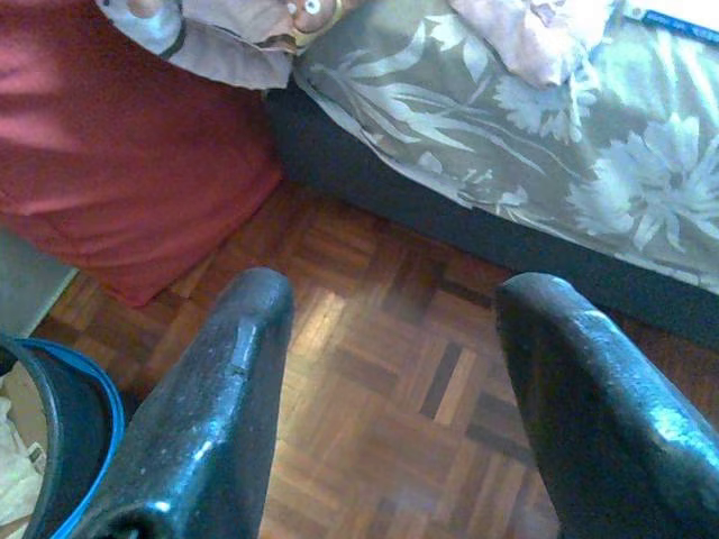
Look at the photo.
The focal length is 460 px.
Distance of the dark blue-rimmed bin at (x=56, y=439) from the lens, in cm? 47.9 cm
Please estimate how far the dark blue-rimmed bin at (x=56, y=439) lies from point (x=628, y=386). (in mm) 571 mm
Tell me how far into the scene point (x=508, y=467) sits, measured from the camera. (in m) 0.686 m
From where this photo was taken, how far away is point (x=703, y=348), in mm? 722 mm
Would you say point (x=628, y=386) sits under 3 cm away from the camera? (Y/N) N
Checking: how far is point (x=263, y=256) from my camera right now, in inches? 32.4 in
